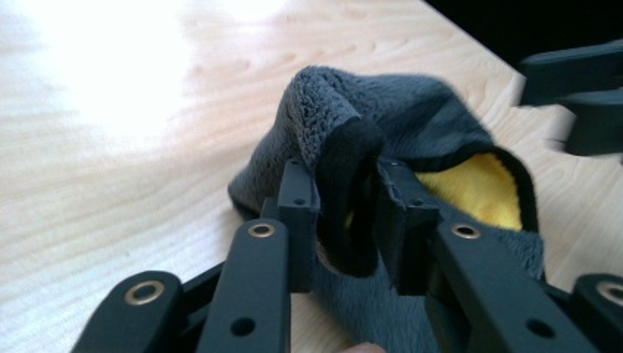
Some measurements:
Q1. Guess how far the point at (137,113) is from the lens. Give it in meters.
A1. It's 0.202 m away.

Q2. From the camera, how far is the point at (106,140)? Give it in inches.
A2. The point at (106,140) sits about 7.2 in away.

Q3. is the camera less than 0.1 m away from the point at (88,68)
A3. No

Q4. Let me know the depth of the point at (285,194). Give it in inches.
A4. Estimated at 3.3 in.

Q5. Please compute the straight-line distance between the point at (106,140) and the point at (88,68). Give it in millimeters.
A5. 68 mm

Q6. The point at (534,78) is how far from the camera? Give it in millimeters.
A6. It's roughly 137 mm from the lens.

